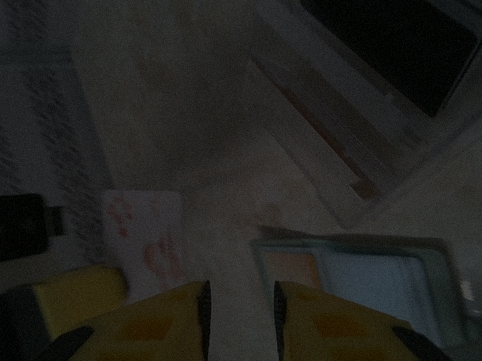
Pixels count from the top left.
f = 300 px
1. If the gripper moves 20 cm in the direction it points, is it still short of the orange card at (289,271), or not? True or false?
False.
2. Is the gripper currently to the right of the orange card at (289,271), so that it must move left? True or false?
False.
